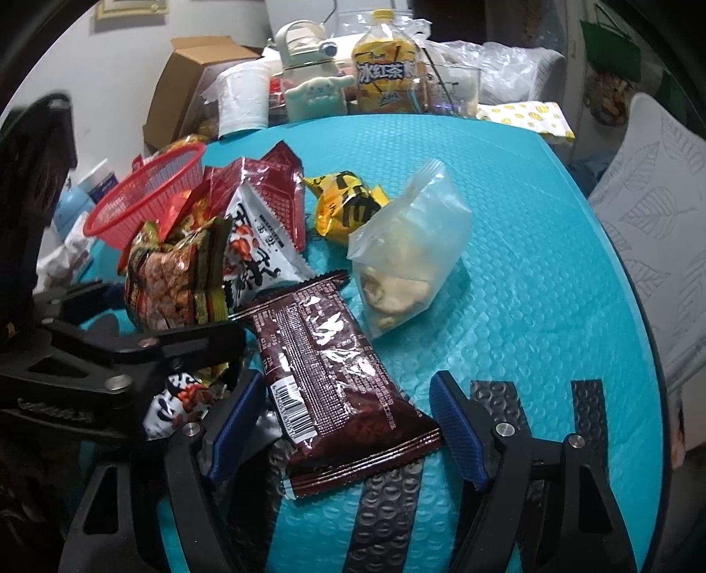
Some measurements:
Need depth of the point at (329, 193) from the camera. In cm, please.
Answer: 16.0
Need depth of the point at (449, 500) from the camera. In cm, please.
Answer: 8.6
Need depth of the point at (195, 300) from the camera. In cm, please.
Answer: 11.5
Need depth of the point at (274, 354) from the camera. In cm, please.
Answer: 11.2
